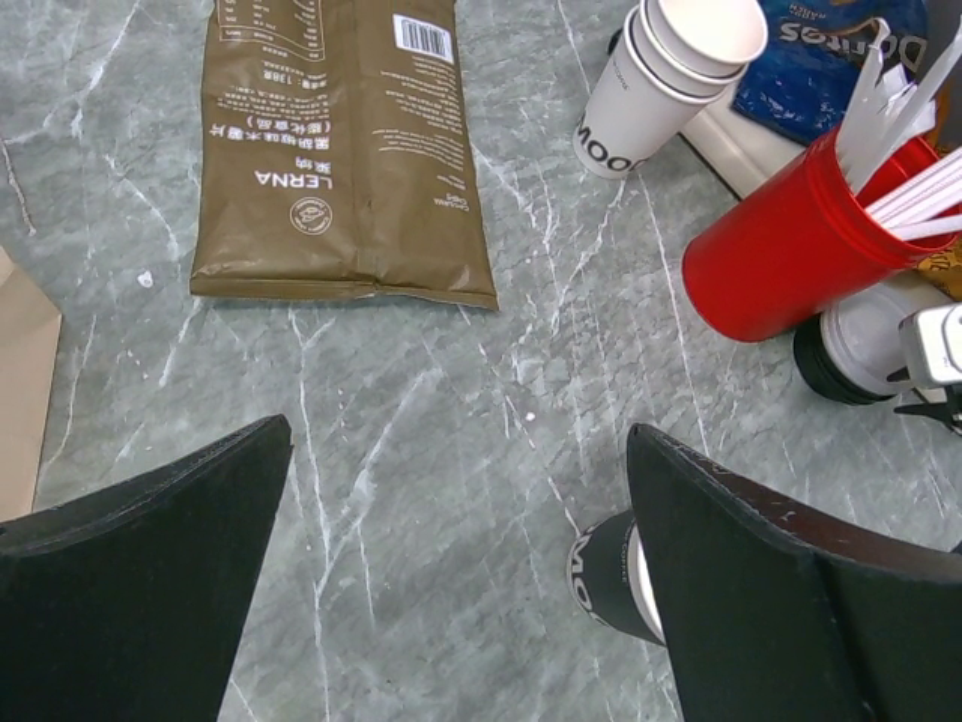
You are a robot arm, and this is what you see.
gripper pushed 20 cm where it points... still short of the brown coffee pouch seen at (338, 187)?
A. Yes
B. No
A. Yes
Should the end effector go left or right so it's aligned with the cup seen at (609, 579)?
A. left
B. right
B. right
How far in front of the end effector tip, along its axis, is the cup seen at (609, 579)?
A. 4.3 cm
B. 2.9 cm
B. 2.9 cm
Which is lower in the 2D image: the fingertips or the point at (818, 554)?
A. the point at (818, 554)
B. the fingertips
A. the point at (818, 554)
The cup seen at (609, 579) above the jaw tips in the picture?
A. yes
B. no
B. no
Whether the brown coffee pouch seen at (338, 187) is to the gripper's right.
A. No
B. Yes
A. No
